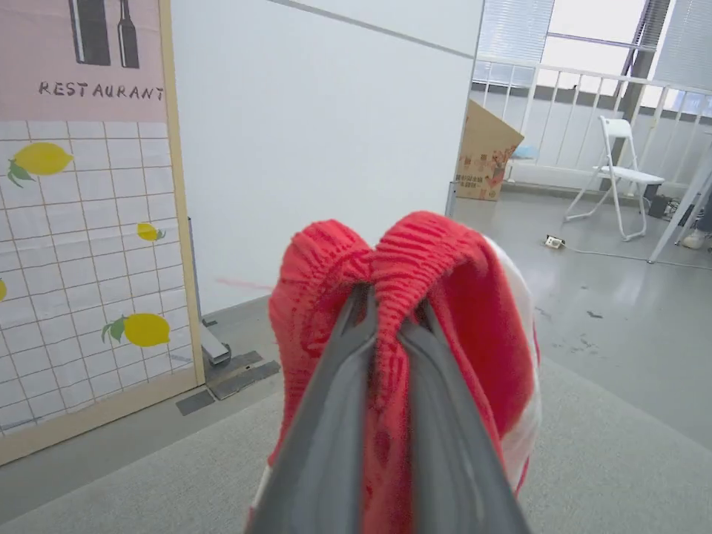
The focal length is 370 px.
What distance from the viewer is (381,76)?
1.077 meters

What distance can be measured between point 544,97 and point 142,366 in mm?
3755

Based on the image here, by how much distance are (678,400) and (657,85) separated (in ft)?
10.146

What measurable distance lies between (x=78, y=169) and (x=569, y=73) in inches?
151.05

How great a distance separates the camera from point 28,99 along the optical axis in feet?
1.656

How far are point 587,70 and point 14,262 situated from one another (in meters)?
4.040

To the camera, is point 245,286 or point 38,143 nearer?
point 38,143

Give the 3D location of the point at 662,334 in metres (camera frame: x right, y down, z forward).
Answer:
(1.203, 0.268, 1.346)

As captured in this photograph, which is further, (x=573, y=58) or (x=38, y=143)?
(x=573, y=58)

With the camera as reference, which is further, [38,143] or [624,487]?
[38,143]

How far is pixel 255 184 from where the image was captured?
3.092 ft

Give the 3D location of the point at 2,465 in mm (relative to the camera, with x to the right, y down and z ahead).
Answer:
(-656, 370, 667)

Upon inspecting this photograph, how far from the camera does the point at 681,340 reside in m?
1.313

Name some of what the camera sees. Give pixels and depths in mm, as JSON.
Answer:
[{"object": "tiled lemon-print panel", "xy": [30, 259], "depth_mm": 580}]

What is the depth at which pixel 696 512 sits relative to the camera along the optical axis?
12.99 inches

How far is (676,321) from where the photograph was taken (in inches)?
56.48

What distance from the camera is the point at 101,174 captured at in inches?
23.57

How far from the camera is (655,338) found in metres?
1.316
